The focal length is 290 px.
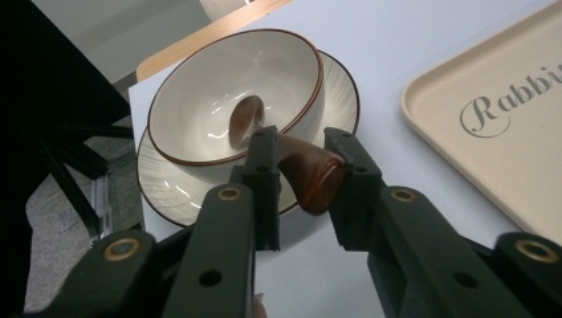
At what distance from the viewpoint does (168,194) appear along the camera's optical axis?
20.8 cm

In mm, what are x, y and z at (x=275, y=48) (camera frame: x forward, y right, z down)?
(203, -4, -78)

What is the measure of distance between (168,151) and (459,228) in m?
0.18

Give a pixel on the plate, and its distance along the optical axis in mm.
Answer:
(172, 192), 209 mm

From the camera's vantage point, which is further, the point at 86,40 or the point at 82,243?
the point at 86,40

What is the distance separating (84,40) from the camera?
4.738ft

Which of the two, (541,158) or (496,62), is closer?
(541,158)

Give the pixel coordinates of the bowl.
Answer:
(225, 100)

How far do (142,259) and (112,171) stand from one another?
1.44 metres

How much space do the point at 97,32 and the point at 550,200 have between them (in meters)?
1.82

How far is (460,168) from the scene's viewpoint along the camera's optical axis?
7.03 inches

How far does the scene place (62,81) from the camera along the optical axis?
1037 millimetres

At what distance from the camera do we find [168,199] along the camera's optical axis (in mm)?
204

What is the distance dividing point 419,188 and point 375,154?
0.04 metres

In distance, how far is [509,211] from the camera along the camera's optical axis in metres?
0.16

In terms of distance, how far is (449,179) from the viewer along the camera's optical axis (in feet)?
0.60

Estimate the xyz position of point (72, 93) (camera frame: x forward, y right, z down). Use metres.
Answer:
(1.075, -0.787, -0.248)

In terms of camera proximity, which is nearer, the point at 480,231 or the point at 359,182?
the point at 359,182

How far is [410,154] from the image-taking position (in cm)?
20.0
